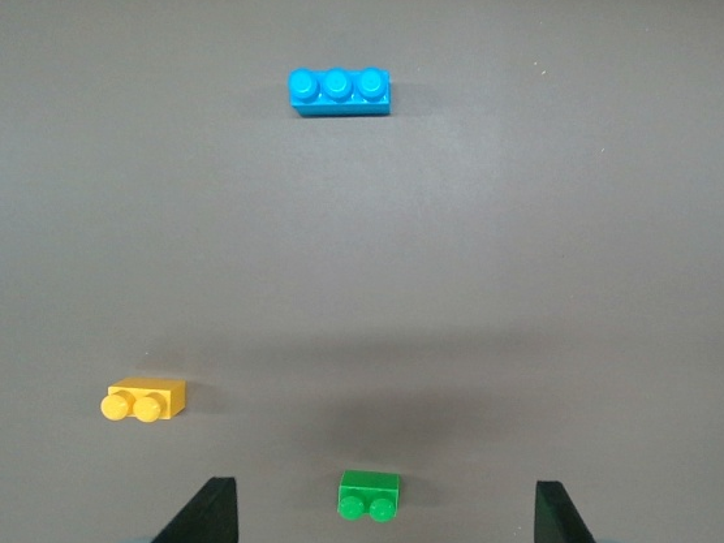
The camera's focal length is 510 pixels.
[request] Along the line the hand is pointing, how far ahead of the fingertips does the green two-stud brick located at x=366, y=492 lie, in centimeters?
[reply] 35.3
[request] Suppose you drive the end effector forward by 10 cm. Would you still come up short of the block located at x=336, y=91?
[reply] Yes
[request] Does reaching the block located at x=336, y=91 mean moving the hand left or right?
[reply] left
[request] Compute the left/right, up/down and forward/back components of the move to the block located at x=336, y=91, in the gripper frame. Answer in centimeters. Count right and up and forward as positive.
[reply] -6.8, 22.6, 31.8
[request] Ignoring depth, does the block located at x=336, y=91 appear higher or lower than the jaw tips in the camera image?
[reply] Higher
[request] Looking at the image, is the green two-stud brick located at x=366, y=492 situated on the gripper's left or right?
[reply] left
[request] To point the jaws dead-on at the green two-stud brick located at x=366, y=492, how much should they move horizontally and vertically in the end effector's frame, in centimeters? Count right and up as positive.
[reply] -4.7, -17.3
